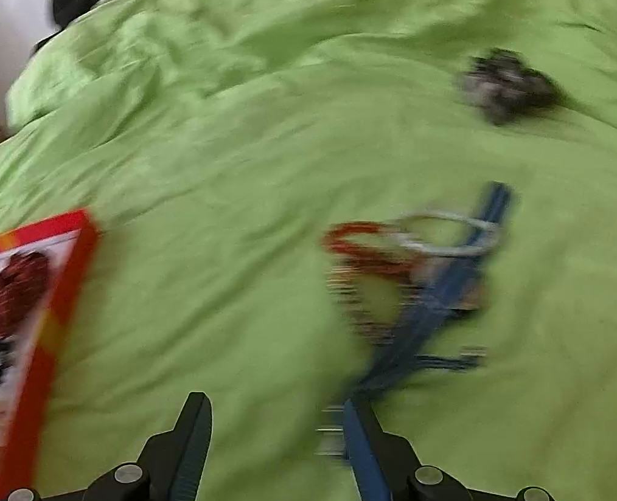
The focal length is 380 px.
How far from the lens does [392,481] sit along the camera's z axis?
6.9 centimetres

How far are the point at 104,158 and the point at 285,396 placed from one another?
0.39 metres

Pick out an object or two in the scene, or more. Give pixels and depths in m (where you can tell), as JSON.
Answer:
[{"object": "blue striped ribbon", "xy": [440, 305], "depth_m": 0.185}, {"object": "dark scrunchie", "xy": [504, 87], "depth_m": 0.297}, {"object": "orange bead bracelet", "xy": [358, 245]}, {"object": "pale bracelet", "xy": [440, 236]}]

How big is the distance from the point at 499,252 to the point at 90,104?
1.696 ft

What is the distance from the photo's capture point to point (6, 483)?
131 millimetres

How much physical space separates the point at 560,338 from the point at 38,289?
0.38 metres

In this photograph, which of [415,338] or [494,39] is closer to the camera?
[415,338]

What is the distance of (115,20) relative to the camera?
459 mm

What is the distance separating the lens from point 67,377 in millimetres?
205

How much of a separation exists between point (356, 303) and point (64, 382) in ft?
0.65

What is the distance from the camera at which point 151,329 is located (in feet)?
0.72

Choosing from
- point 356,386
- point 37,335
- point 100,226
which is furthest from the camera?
point 100,226

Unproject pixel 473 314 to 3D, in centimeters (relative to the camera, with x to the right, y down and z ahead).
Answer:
(9.2, 3.3, 19.1)

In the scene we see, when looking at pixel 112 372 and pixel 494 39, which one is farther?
pixel 494 39

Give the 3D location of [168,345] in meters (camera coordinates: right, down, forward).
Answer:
(-0.084, 0.056, 0.209)

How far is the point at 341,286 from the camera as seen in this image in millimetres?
203

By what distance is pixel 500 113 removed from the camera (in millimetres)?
305

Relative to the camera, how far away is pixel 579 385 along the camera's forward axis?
0.15 meters
